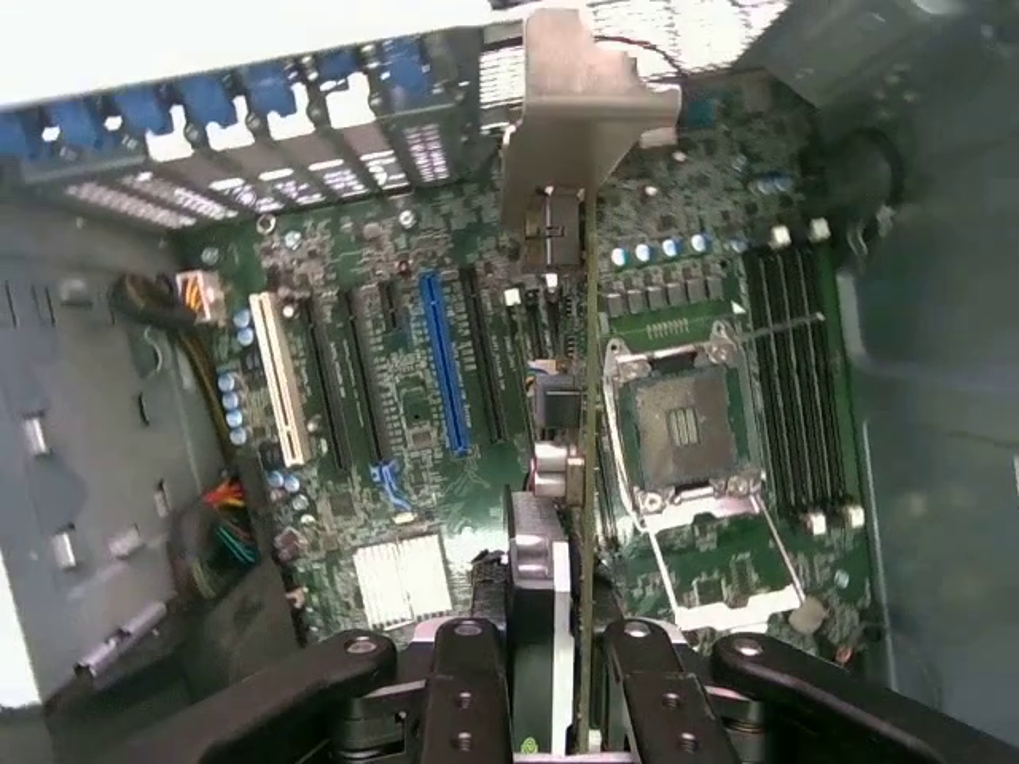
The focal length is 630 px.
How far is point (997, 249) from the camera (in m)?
0.213
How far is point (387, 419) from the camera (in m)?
0.320
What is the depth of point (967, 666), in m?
0.274
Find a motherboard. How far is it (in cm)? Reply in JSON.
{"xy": [387, 335], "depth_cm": 31.7}
